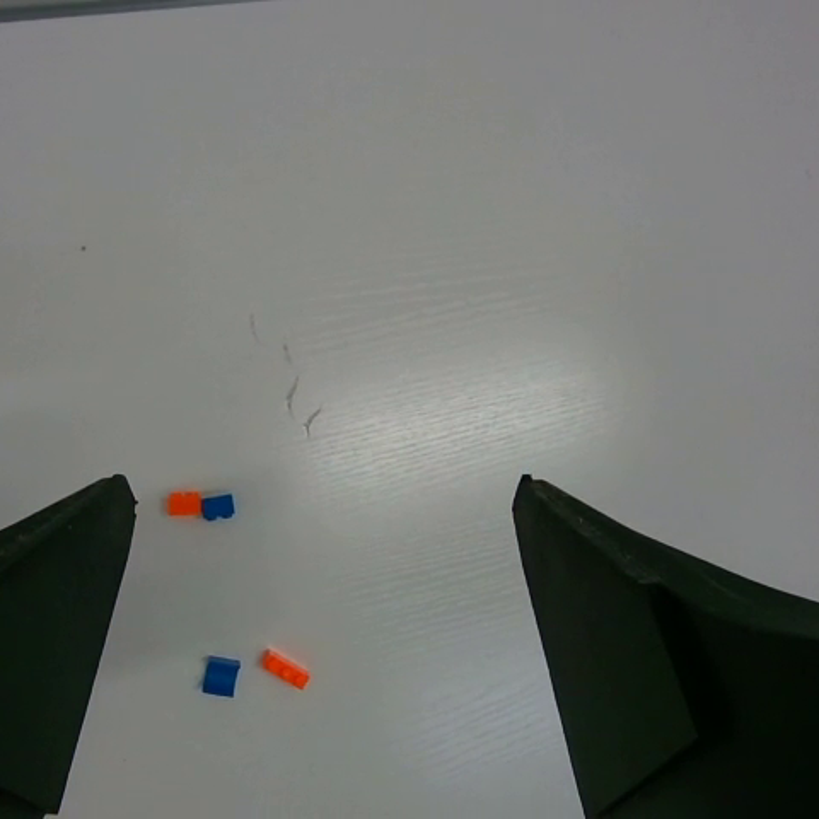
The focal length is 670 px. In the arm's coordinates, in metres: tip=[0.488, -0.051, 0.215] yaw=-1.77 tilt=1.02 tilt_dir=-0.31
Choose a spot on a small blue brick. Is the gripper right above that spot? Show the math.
Small blue brick: at (220, 673)
Where the gripper would land: (265, 499)
Gap right in the picture ≈ -0.021 m
Gap up in the picture ≈ -0.086 m
Picture right, in the arm's axes = (cos(yaw), sin(yaw)) = (cos(-1.77), sin(-1.77)) = (-0.198, -0.980)
Picture up, in the arm's axes = (-sin(yaw), cos(yaw)) = (0.980, -0.198)
Move = gap right × picture right + gap up × picture up = -0.021 × (-0.198, -0.980) + (-0.086) × (0.980, -0.198) = (-0.080, 0.038) m
Goal = tip + move = (0.488, -0.051) + (-0.080, 0.038) = (0.408, -0.013) m
Distance to move = √((-0.080)² + 0.038²) = 0.089 m
Lined up (within 0.02 m)? 0.089 ≥ 0.02, so no
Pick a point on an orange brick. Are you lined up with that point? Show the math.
Orange brick: at (273, 664)
Where the gripper would land: (265, 499)
Gap right in the picture ≈ 0.004 m
Gap up in the picture ≈ -0.083 m
Picture right, in the arm's axes = (cos(yaw), sin(yaw)) = (cos(-1.77), sin(-1.77)) = (-0.198, -0.980)
Picture up, in the arm's axes = (-sin(yaw), cos(yaw)) = (0.980, -0.198)
Move = gap right × picture right + gap up × picture up = 0.004 × (-0.198, -0.980) + (-0.083) × (0.980, -0.198) = (-0.082, 0.013) m
Goal = tip + move = (0.488, -0.051) + (-0.082, 0.013) = (0.406, -0.038) m
Distance to move = √((-0.082)² + 0.013²) = 0.083 m
Lined up (within 0.02 m)? 0.083 ≥ 0.02, so no
